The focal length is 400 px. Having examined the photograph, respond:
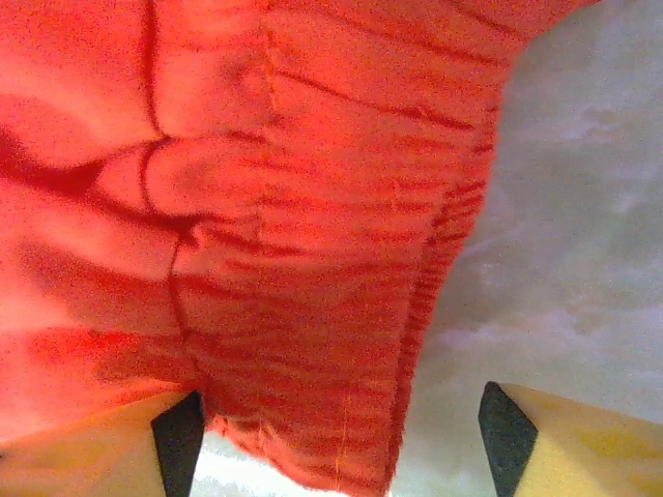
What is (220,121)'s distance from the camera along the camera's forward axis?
88 mm

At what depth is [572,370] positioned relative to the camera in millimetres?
102

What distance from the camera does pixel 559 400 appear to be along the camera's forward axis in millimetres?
77

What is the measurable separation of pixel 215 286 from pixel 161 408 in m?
0.027

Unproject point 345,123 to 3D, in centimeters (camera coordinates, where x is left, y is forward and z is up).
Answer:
(-0.2, 8.6, 2.7)

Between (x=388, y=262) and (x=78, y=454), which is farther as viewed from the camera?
(x=388, y=262)

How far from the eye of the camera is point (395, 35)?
0.084 m

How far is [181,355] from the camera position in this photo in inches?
3.70

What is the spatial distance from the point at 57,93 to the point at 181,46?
1.18 inches

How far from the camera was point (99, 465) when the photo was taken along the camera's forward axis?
0.060 metres

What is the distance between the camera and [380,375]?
9.0 cm

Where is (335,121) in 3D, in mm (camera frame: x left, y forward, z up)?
(0, 86, 27)

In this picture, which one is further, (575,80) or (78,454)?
(575,80)

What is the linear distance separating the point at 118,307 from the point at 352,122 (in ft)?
0.219

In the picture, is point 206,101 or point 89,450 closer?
point 89,450

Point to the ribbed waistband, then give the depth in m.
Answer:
(312, 415), 0.092 m

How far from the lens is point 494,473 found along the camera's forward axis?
3.47 inches

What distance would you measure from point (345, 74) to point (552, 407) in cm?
7.7
